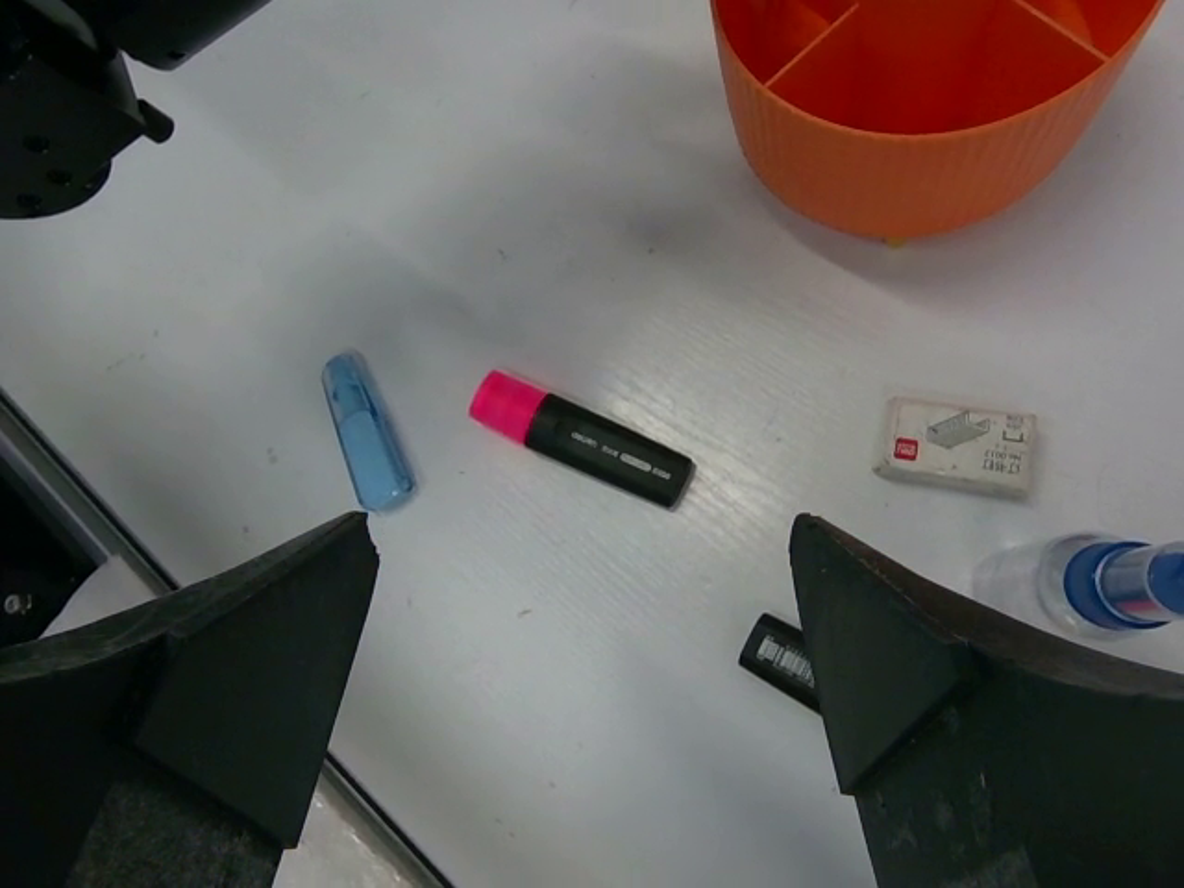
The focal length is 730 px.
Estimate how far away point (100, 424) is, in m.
0.41
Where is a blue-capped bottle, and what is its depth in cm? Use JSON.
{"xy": [1096, 583], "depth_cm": 18.0}
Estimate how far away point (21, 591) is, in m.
0.39
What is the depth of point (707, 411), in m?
0.32
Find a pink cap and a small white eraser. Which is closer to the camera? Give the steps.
Pink cap: pixel (507, 402), depth ≈ 33.3 cm
Small white eraser: pixel (948, 444), depth ≈ 27.8 cm
Depths: 27.8 < 33.3
Answer: small white eraser
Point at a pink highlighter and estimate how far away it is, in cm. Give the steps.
Position in the image: (541, 420)
Edge pixels: (478, 392), (685, 487)
Size in pixels = √((685 − 478)² + (487 − 392)²) = 228 px
True size ≈ 10.6 cm
Depth = focal length × true size / size in pixels = 730 × 10.6 / 228 = 33.9 cm
